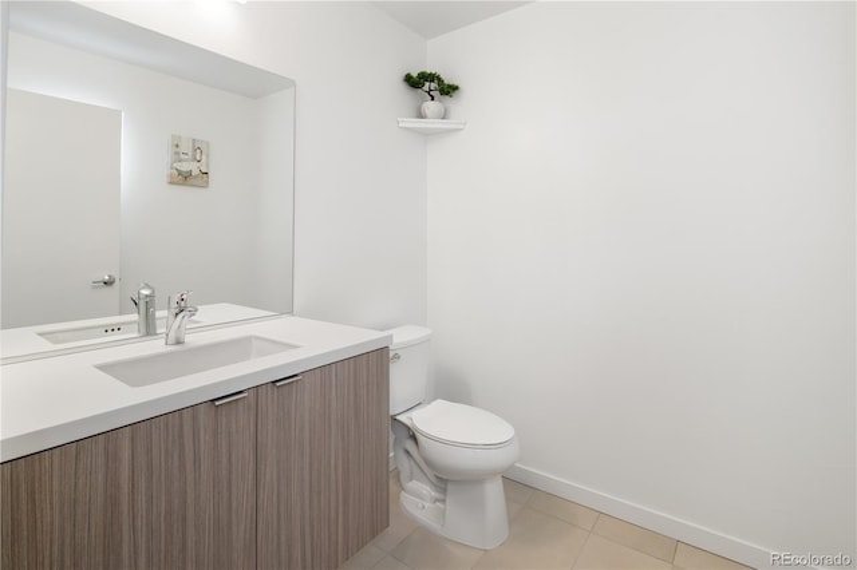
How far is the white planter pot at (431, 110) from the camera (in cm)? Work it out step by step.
Endpoints: (420, 110), (446, 110)
Physical size ≈ 13.6 cm
Size in the image = 446 − 420 = 26 px
Focal length ≈ 440 px
Depth = focal length × physical size ÷ size in the image = 440 × 13.6 ÷ 26 = 230.2 cm
